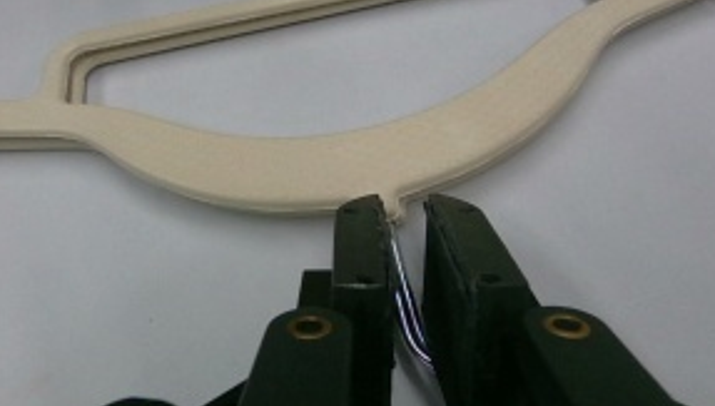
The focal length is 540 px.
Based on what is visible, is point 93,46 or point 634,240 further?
point 93,46

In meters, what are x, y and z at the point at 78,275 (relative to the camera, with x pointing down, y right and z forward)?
(0.016, -0.061, 0.118)

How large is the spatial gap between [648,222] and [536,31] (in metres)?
0.060

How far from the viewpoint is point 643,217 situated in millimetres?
112

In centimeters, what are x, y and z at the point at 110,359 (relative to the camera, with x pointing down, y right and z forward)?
(3.1, -4.9, 10.7)

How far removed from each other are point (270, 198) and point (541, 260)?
0.058 m

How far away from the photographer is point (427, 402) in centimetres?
9.3

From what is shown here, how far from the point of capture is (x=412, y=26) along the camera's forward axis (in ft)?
0.485

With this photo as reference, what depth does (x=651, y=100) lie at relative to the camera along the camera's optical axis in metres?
0.127

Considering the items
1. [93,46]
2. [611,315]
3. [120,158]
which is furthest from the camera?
[93,46]

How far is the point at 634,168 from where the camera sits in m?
0.118

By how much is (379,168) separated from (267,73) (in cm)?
4.7

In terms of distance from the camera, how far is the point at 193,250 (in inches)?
4.66

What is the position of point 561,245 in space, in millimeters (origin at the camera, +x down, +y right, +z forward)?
(9, 42, 111)

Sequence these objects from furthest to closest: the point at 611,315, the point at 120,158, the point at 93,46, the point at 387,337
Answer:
the point at 93,46
the point at 120,158
the point at 611,315
the point at 387,337

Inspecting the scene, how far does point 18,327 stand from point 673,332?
0.429 feet

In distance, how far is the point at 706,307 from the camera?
0.333 ft

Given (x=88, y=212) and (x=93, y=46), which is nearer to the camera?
(x=88, y=212)

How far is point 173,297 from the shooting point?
0.371 feet

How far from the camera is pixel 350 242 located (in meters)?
0.082

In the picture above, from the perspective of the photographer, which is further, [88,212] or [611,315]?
[88,212]

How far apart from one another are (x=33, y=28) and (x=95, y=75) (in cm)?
3.4
